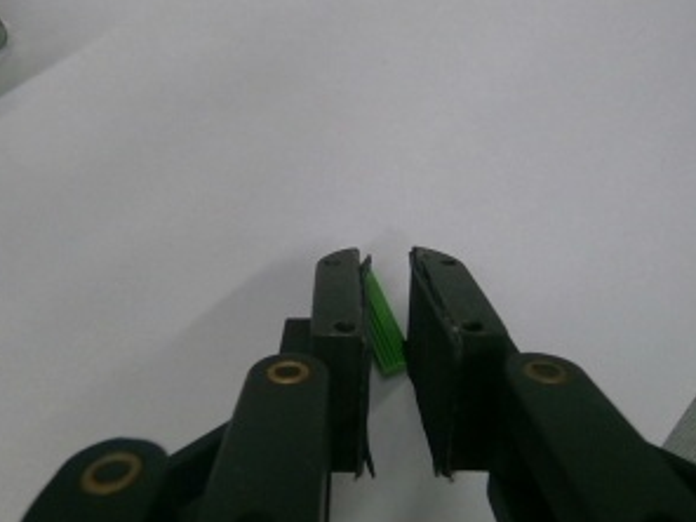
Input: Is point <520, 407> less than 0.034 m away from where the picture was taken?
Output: No
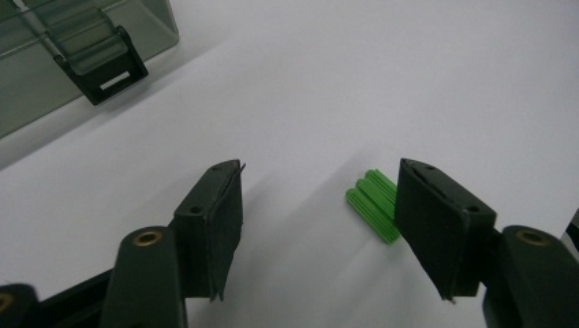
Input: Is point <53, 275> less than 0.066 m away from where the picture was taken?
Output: No
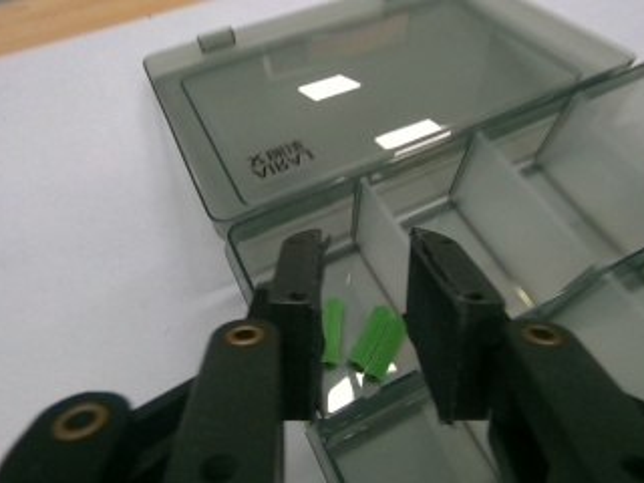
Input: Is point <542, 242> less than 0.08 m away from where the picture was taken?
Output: No
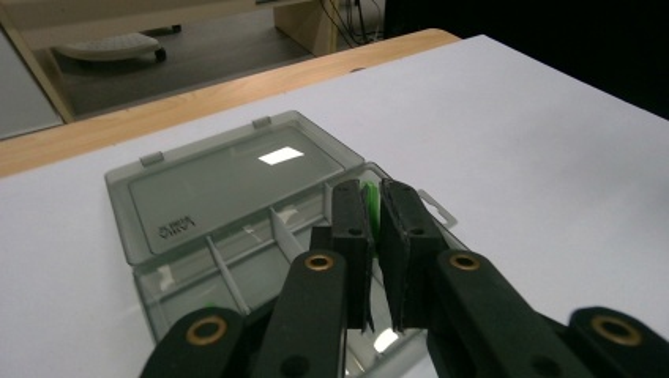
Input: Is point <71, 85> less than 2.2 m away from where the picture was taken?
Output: Yes
